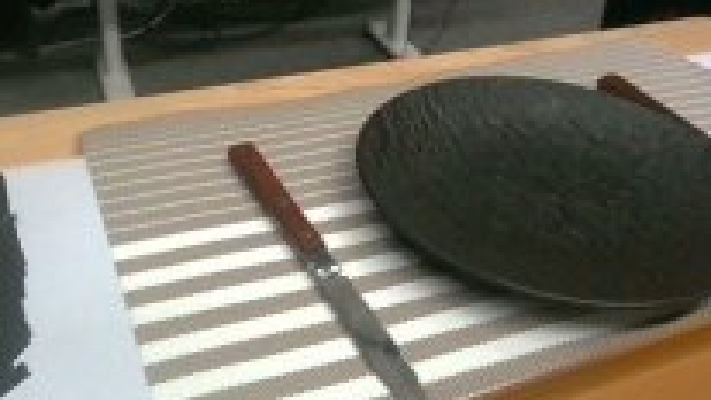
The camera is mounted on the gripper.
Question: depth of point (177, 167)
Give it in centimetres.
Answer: 41.8 cm

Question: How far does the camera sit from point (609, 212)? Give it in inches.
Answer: 15.7 in

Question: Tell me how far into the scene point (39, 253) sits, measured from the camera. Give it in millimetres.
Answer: 351 mm

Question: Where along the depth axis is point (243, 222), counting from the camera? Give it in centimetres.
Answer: 38.2 cm

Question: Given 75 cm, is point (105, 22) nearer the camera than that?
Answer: nope

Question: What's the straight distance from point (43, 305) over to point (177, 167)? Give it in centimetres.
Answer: 12.1 cm

